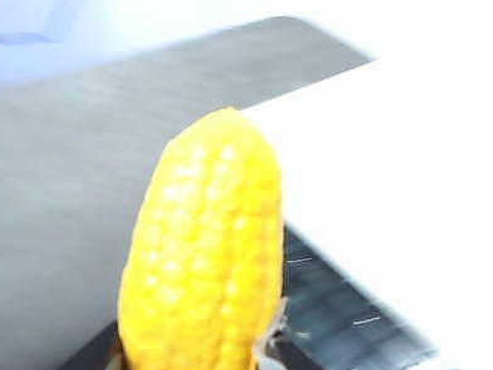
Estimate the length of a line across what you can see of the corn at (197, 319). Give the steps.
Physical size ≈ 3.2 cm
Opposite edges: (118, 314), (269, 325)
Apparent size = √((269 − 118)² + (325 − 314)²) = 151 px
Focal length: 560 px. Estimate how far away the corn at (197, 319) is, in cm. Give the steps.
Depth = focal length × physical size ÷ apparent size = 560 × 3.2 ÷ 151 = 11.9 cm
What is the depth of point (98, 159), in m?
0.62
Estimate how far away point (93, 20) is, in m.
1.04
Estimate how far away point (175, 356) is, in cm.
11.1
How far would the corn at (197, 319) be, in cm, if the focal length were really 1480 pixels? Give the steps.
Depth = focal length × physical size ÷ apparent size = 1480 × 3.2 ÷ 151 = 31.4 cm
